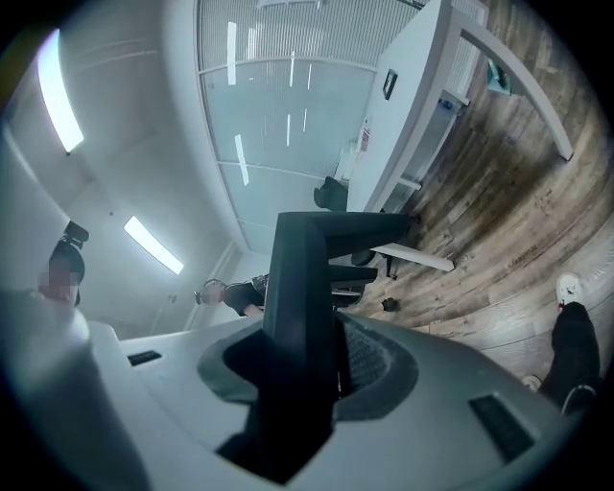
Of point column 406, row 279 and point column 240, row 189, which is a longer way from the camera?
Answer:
Point column 240, row 189 is more distant.
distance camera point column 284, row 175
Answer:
Depth: 160 cm.
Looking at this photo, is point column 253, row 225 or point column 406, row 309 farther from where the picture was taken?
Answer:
Point column 253, row 225, I'd say.
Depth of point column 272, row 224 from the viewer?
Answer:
240 cm.
